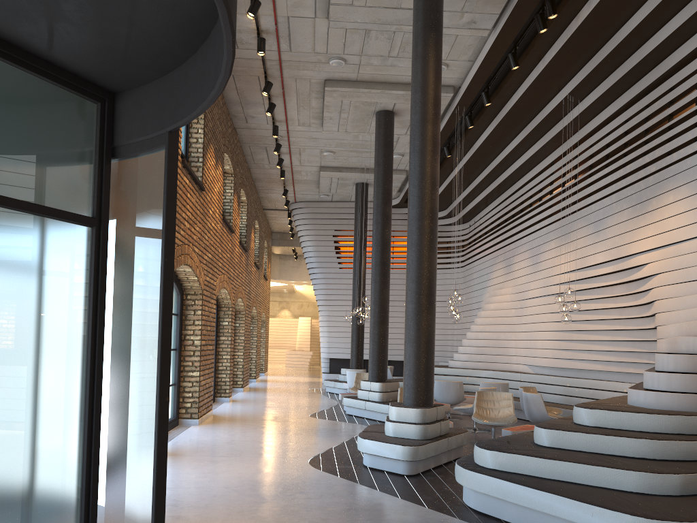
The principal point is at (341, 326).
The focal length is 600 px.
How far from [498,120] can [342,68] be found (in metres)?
3.28

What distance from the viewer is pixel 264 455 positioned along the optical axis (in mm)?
7532

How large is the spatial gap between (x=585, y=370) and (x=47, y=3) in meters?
10.8

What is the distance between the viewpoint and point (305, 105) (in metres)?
12.0

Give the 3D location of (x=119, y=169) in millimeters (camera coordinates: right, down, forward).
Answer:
(-1174, -831, 3171)

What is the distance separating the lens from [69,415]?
297 cm

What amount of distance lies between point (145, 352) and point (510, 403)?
7.16 meters

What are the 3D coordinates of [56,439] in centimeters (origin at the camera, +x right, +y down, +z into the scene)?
(-138, 55, 291)

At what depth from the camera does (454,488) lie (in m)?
6.13

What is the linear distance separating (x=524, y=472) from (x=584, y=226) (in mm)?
6788

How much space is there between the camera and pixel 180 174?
8.12 meters

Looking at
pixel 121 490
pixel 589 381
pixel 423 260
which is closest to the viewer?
pixel 121 490

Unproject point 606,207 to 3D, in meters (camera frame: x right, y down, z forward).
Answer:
(4.29, -1.92, 9.70)

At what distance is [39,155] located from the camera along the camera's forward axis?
280cm

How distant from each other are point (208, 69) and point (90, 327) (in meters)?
1.41

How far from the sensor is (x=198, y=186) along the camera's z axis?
371 inches

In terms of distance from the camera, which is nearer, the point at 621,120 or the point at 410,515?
the point at 410,515

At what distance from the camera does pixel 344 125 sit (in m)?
12.6

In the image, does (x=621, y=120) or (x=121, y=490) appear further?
(x=621, y=120)

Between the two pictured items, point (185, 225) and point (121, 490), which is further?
point (185, 225)

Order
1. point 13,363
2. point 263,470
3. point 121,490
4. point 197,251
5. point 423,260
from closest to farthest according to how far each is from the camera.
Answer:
point 13,363 < point 121,490 < point 263,470 < point 423,260 < point 197,251

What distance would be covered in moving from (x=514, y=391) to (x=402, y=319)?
7.31m

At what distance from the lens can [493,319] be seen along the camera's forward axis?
569 inches
